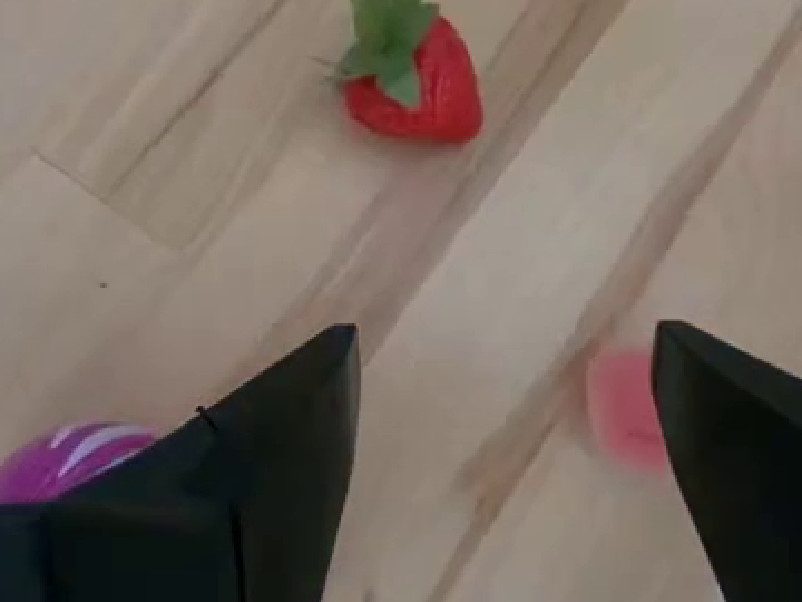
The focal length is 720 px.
1. Are you pointing at the red strawberry closely enough that the miss is under 20 millimetres? (Y/N)
N
2. Please estimate how far the red strawberry lies ahead of the gripper tips along its pointing axis. Measure in mm. Spell it out.
sixty-one millimetres
